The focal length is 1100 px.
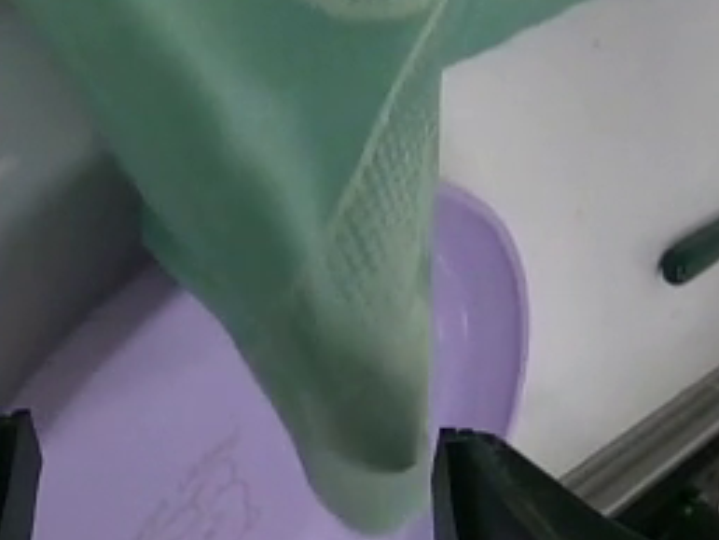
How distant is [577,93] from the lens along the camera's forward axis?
1.076ft

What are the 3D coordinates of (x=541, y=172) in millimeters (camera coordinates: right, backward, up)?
(53, -333, 29)

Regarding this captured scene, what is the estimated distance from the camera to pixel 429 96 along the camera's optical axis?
15.3 cm

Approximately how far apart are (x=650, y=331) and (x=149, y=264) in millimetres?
304

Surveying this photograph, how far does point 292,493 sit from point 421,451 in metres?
0.13

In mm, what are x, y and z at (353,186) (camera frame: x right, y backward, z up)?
(-1, -143, 11)

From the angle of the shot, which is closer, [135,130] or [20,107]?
[135,130]

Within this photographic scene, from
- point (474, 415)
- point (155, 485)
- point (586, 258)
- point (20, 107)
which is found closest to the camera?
point (20, 107)

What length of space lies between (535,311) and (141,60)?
261 millimetres

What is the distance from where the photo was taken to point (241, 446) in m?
0.26

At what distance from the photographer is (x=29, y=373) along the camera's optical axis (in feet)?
0.67

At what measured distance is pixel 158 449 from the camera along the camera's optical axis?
0.24 metres

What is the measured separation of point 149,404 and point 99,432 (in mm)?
14

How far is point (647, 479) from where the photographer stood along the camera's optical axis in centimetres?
54.0

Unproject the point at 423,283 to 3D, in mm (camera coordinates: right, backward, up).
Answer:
(9, -161, -2)

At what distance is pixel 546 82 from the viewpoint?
0.31 m

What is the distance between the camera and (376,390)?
0.16m

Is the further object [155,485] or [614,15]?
[614,15]

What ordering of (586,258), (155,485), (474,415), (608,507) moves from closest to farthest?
1. (155,485)
2. (474,415)
3. (586,258)
4. (608,507)

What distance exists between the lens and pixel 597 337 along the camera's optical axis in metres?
0.43

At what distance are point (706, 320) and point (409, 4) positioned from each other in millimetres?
414

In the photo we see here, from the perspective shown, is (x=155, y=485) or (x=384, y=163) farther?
(x=155, y=485)

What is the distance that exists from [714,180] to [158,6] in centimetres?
36.3
